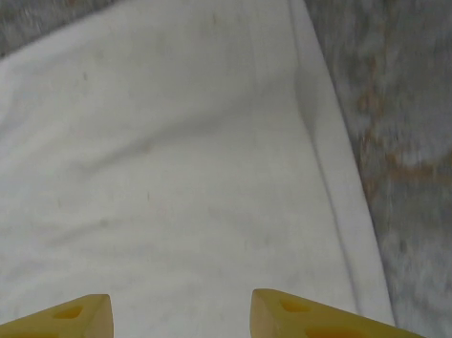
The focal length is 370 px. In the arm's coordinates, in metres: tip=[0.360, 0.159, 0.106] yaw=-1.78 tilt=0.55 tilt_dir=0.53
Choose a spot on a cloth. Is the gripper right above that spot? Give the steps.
Cloth: at (153, 158)
Going straight down, the gripper lands at: (251, 234)
Gap right in the picture ≈ -0.050 m
Gap up in the picture ≈ 0.036 m
Picture right, in the arm's axes = (cos(yaw), sin(yaw)) = (cos(-1.78), sin(-1.78)) = (-0.208, -0.978)
Picture up, in the arm's axes = (-sin(yaw), cos(yaw)) = (0.978, -0.208)
Move = gap right × picture right + gap up × picture up = -0.050 × (-0.208, -0.978) + 0.036 × (0.978, -0.208) = (0.046, 0.041) m
Goal = tip + move = (0.360, 0.159) + (0.046, 0.041) = (0.406, 0.200) m
Distance to move = √(0.046² + 0.041²) = 0.062 m
Lined up (within 0.02 m)? 0.062 ≥ 0.02, so no
